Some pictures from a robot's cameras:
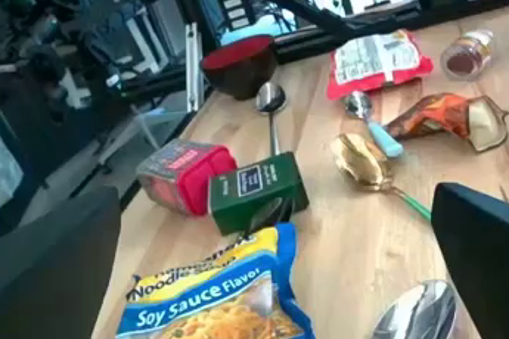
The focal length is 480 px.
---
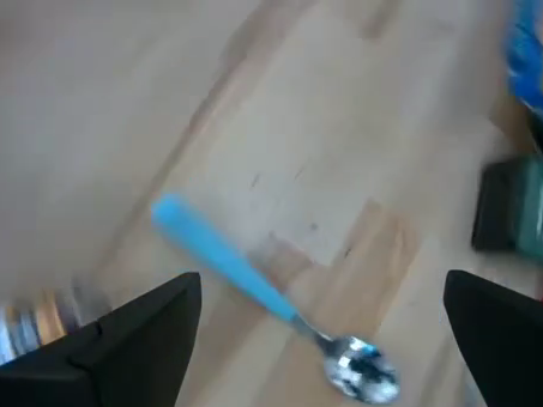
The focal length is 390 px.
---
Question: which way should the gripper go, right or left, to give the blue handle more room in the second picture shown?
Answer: Right.

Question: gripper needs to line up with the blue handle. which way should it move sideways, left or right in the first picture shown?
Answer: Right.

